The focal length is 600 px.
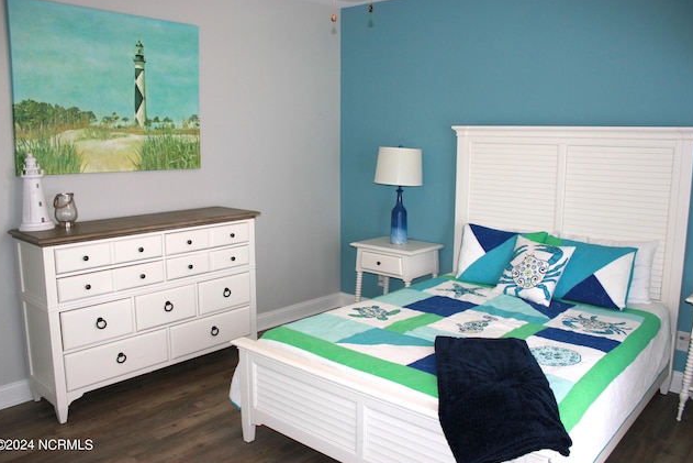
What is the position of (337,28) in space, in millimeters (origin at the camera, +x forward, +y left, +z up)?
(4723, 69, 1591)

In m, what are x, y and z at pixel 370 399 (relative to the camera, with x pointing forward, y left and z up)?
(2.31, -0.09, -0.64)

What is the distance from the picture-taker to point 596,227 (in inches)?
139

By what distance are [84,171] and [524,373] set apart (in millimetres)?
2548

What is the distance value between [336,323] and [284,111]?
208cm

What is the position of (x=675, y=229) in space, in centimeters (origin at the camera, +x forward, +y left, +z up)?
(327, -178, 1)

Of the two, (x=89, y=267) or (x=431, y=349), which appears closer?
(x=431, y=349)

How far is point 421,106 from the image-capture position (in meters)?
4.33

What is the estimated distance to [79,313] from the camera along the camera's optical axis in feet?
9.93

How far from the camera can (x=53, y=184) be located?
3.26 meters

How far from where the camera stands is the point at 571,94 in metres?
3.60

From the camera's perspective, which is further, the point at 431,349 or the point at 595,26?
the point at 595,26

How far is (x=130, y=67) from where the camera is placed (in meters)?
3.49

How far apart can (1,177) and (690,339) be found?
12.1ft

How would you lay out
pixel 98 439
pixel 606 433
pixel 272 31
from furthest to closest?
pixel 272 31
pixel 98 439
pixel 606 433

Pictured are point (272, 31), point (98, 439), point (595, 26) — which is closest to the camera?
point (98, 439)

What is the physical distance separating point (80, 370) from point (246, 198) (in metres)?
1.65

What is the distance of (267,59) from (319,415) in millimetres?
2659

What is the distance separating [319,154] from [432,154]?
3.04 feet

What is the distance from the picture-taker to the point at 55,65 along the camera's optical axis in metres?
3.18

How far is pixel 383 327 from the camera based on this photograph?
2.85 meters

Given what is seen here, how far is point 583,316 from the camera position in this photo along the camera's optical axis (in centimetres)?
305
